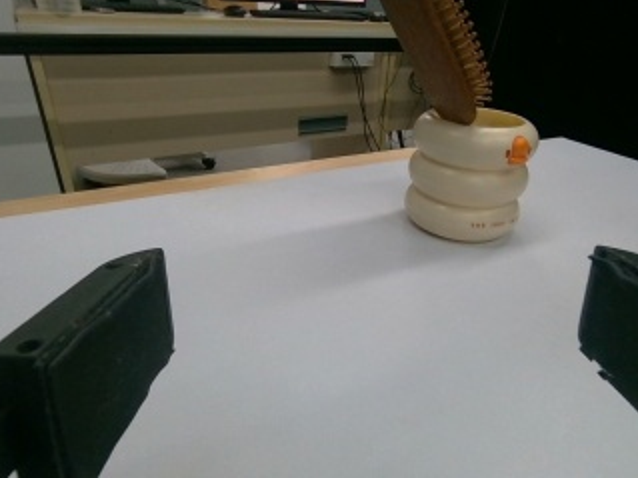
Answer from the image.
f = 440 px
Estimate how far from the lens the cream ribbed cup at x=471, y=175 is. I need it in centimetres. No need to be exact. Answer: 34 centimetres
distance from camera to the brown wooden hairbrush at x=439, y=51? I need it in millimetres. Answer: 296 millimetres
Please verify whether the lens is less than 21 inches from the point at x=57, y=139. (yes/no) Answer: no
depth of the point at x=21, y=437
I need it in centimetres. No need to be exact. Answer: 6 centimetres
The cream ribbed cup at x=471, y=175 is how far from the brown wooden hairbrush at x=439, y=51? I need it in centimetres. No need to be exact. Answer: 10 centimetres
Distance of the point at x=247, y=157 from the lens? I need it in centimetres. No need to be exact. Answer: 221 centimetres
